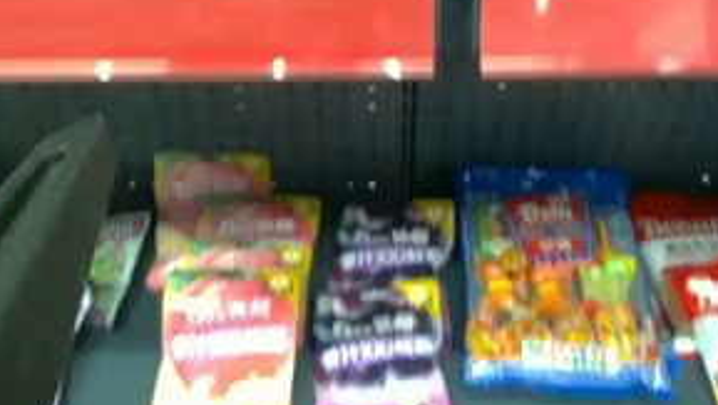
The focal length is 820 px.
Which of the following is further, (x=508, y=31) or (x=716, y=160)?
(x=716, y=160)

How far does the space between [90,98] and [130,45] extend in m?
0.44

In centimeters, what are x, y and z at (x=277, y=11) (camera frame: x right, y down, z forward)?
(-3.2, -7.6, 31.7)

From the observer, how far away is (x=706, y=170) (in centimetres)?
79.7

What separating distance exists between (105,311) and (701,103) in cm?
57.1

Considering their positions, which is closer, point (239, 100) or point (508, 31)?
point (508, 31)

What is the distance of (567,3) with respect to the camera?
0.31 metres

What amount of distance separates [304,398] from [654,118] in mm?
412

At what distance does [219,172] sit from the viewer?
79.6 centimetres

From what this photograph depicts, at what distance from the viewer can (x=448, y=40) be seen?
0.32 m

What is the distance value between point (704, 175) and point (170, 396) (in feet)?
1.81

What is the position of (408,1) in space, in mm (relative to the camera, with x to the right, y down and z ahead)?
(20, -79, 312)

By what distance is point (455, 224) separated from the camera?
754 mm

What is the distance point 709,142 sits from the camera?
2.529ft

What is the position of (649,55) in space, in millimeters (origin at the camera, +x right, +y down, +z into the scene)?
(118, -59, 321)

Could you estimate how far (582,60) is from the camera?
1.056 feet

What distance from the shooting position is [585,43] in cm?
31.9

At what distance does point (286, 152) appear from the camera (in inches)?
30.91

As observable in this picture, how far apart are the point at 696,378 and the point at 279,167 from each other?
42.2cm

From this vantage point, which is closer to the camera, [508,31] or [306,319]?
[508,31]

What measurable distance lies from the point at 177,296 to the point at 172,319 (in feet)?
0.07
